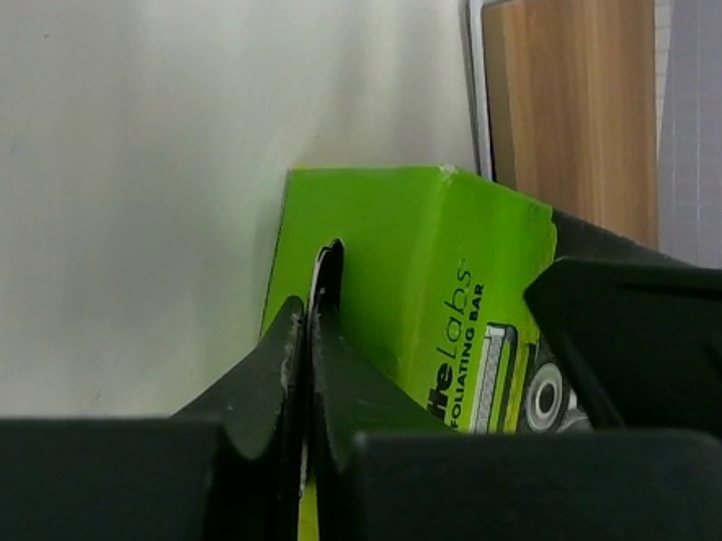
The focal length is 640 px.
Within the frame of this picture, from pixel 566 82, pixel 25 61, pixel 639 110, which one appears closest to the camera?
pixel 25 61

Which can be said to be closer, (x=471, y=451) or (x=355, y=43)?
(x=471, y=451)

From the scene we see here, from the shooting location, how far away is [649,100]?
0.375 metres

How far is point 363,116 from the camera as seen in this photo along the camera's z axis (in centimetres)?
19.2

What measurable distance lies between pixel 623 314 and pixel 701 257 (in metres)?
0.367

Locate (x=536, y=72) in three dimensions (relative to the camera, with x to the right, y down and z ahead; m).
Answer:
(0.068, -0.077, 0.251)

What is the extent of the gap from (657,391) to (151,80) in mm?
113

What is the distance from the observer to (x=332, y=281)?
14.3 cm

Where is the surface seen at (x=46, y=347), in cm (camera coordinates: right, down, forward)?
(-6.2, 1.5, 12.3)

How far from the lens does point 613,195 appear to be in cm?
33.6

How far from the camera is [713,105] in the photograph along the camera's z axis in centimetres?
40.6

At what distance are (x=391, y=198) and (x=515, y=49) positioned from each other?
0.417ft

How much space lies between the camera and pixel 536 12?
0.245 meters

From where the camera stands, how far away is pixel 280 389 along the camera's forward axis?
9.1 cm

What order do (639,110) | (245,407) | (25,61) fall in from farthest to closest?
(639,110), (25,61), (245,407)

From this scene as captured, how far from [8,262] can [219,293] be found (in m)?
0.052

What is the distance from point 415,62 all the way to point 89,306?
0.441 ft

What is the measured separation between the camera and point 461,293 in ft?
0.458

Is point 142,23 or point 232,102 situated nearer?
point 142,23

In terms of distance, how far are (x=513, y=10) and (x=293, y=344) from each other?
17.3 cm

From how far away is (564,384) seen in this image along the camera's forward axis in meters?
0.176

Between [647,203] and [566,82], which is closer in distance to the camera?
[566,82]

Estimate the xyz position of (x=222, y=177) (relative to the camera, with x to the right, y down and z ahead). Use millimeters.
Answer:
(-34, -23, 153)
